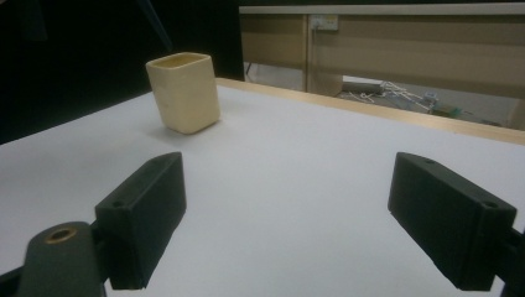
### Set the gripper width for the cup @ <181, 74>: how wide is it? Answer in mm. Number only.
95

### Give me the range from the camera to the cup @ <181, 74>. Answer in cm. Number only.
37.5

